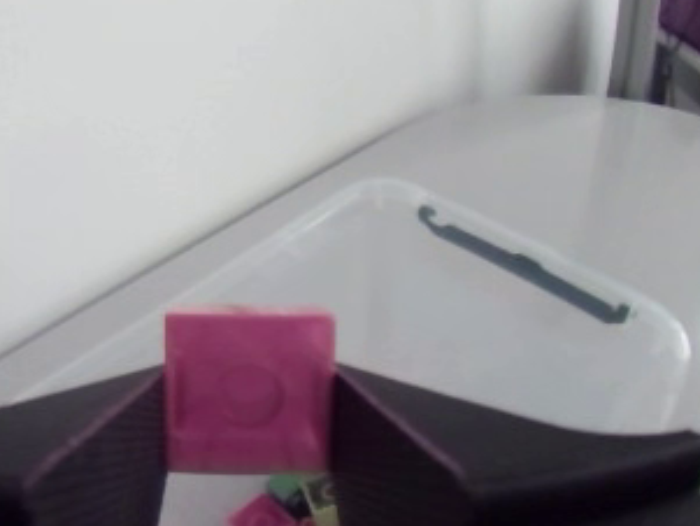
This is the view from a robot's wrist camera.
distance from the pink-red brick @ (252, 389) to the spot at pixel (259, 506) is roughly 0.23 meters
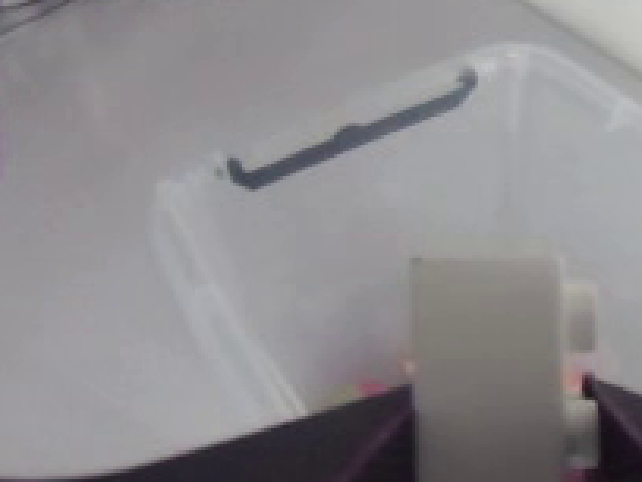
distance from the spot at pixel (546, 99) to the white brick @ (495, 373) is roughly 0.23 meters
